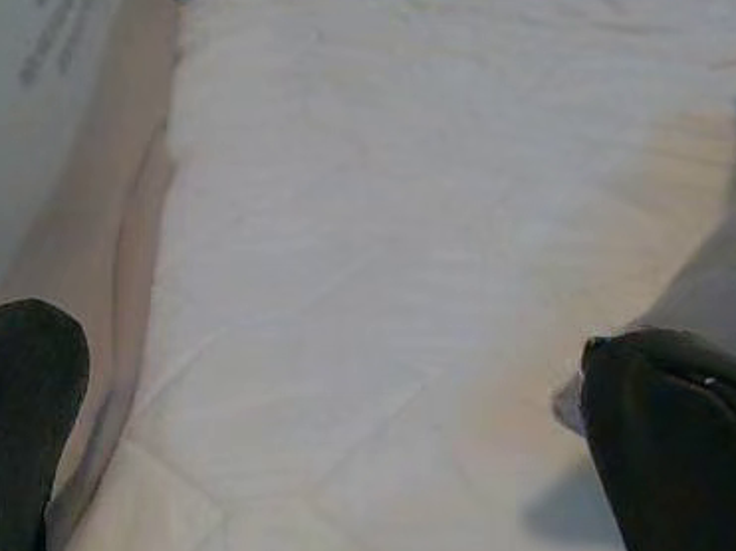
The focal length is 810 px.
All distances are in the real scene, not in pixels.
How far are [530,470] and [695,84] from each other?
1.281 ft

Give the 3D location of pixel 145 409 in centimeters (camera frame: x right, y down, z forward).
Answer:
(-10.6, 6.4, 37.3)

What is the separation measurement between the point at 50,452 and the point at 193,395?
0.981ft

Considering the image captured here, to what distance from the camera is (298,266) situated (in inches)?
18.14

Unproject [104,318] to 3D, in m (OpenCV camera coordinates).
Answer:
(-0.134, 0.022, 0.396)

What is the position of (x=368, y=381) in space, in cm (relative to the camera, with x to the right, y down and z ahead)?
(-0.1, 5.0, 37.6)

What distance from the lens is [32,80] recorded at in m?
0.435

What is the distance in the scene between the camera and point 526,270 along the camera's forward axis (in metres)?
0.438

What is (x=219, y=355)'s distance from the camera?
401 mm

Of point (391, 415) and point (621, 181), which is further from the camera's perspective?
point (621, 181)

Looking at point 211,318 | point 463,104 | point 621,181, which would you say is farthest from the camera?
point 463,104

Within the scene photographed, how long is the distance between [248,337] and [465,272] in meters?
0.120

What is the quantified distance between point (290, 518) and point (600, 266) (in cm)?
21.5

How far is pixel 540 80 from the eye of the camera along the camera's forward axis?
639mm

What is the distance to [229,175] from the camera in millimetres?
558

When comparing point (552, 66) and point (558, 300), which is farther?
point (552, 66)

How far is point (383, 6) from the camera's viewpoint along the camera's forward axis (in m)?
0.809

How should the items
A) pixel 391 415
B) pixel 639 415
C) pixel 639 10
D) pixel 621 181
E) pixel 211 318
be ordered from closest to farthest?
pixel 639 415 → pixel 391 415 → pixel 211 318 → pixel 621 181 → pixel 639 10

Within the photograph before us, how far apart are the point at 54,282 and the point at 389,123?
0.300 metres

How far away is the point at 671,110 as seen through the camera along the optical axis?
0.580 m

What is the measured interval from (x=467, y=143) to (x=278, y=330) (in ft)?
0.726

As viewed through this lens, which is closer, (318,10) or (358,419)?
(358,419)

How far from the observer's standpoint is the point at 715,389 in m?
0.083
